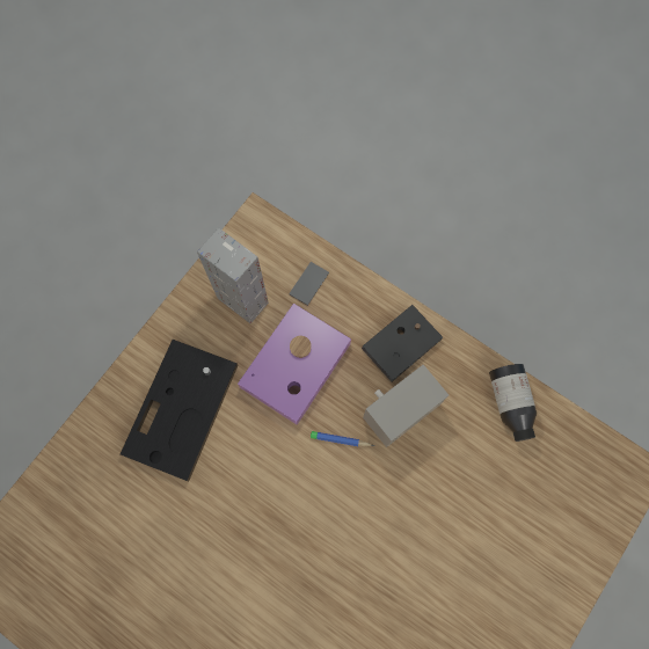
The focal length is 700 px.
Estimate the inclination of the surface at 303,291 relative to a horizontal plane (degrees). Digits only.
0

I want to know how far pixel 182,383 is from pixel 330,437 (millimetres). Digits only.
238

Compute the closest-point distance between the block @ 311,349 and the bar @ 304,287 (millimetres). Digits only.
16

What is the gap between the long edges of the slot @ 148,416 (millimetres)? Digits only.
17

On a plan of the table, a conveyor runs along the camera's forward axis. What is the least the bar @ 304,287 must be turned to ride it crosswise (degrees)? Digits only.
58

